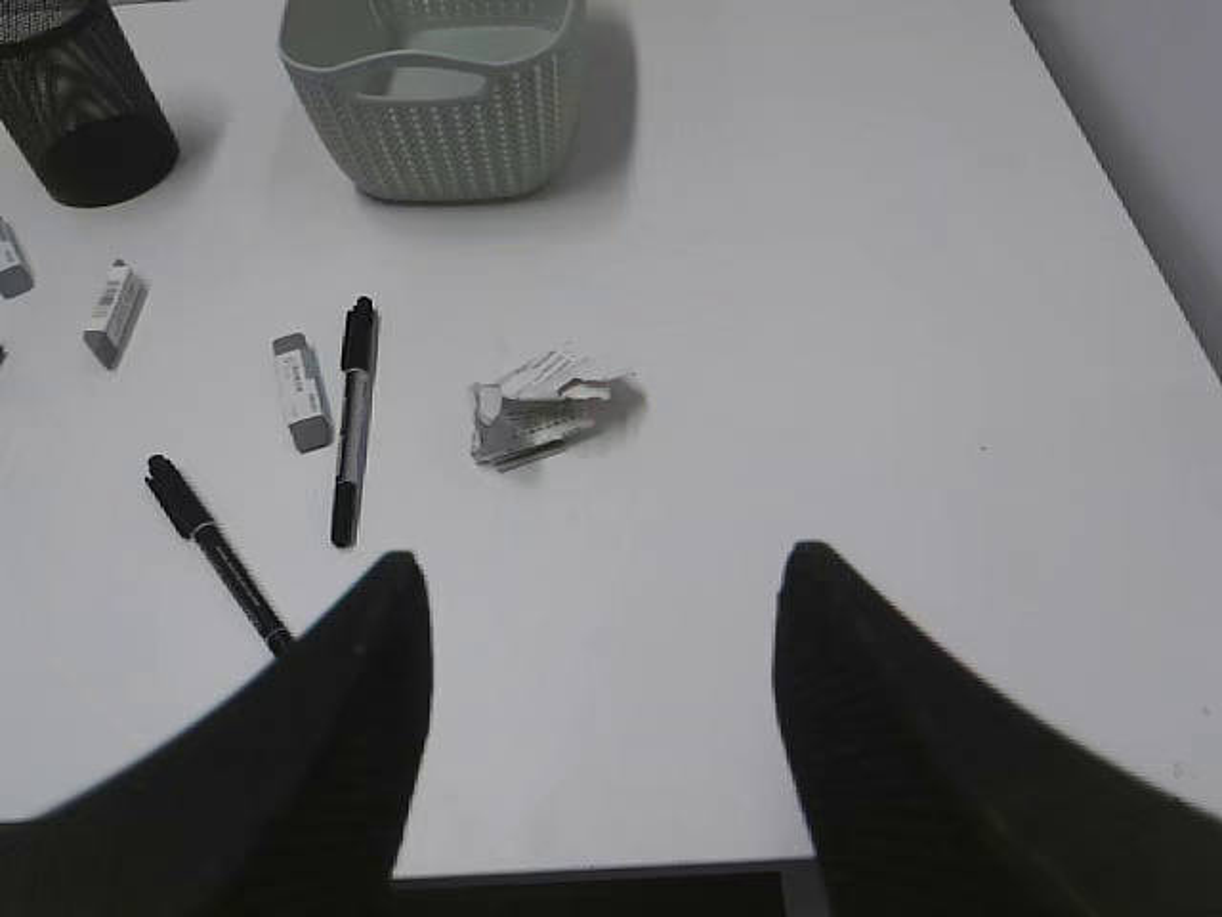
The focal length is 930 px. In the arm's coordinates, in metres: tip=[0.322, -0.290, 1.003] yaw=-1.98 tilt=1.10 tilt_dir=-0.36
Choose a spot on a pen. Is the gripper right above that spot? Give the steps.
Pen: at (358, 358)
Spot straight below the gripper: below the picture
Gap right in the picture ≈ -0.129 m
Gap up in the picture ≈ 0.244 m
Picture right, in the arm's axes = (cos(yaw), sin(yaw)) = (cos(-1.98), sin(-1.98)) = (-0.398, -0.917)
Picture up, in the arm's axes = (-sin(yaw), cos(yaw)) = (0.917, -0.398)
Move = gap right × picture right + gap up × picture up = -0.129 × (-0.398, -0.917) + 0.244 × (0.917, -0.398) = (0.275, 0.021) m
New position = tip + move = (0.322, -0.290) + (0.275, 0.021) = (0.597, -0.269) m
Distance to move = √(0.275² + 0.021²) = 0.276 m
Lined up (within 0.02 m)? 0.276 ≥ 0.02, so no
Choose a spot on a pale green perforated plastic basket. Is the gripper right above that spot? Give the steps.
Pale green perforated plastic basket: at (440, 100)
Spot straight below the gripper: below the picture
Gap right in the picture ≈ -0.084 m
Gap up in the picture ≈ 0.347 m
Picture right, in the arm's axes = (cos(yaw), sin(yaw)) = (cos(-1.98), sin(-1.98)) = (-0.398, -0.917)
Picture up, in the arm's axes = (-sin(yaw), cos(yaw)) = (0.917, -0.398)
Move = gap right × picture right + gap up × picture up = -0.084 × (-0.398, -0.917) + 0.347 × (0.917, -0.398) = (0.352, -0.061) m
New position = tip + move = (0.322, -0.290) + (0.352, -0.061) = (0.674, -0.351) m
Distance to move = √(0.352² + (-0.061)²) = 0.357 m
Lined up (within 0.02 m)? 0.357 ≥ 0.02, so no
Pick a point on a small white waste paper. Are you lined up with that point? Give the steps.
Small white waste paper: at (537, 409)
Spot straight below the gripper: below the picture
Gap right in the picture ≈ -0.042 m
Gap up in the picture ≈ 0.203 m
Picture right, in the arm's axes = (cos(yaw), sin(yaw)) = (cos(-1.98), sin(-1.98)) = (-0.398, -0.917)
Picture up, in the arm's axes = (-sin(yaw), cos(yaw)) = (0.917, -0.398)
Move = gap right × picture right + gap up × picture up = -0.042 × (-0.398, -0.917) + 0.203 × (0.917, -0.398) = (0.203, -0.042) m
New position = tip + move = (0.322, -0.290) + (0.203, -0.042) = (0.525, -0.332) m
Distance to move = √(0.203² + (-0.042)²) = 0.207 m
Lined up (within 0.02 m)? 0.207 ≥ 0.02, so no
